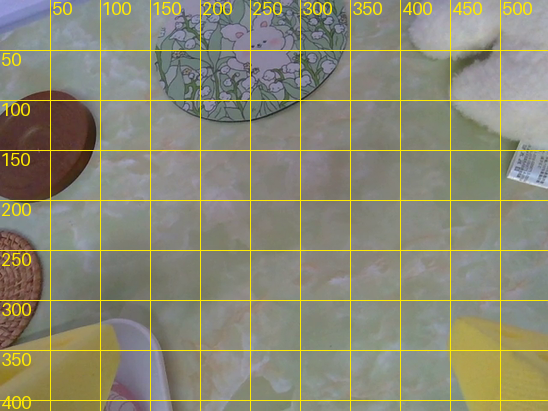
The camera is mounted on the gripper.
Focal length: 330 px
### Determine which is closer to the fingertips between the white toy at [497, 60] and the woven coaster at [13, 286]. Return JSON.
{"estimate": "white toy"}

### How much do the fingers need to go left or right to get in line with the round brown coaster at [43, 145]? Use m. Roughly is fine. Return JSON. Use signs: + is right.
{"right_m": -0.21}

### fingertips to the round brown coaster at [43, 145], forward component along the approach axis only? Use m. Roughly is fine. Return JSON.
{"estimate_m": 0.23}

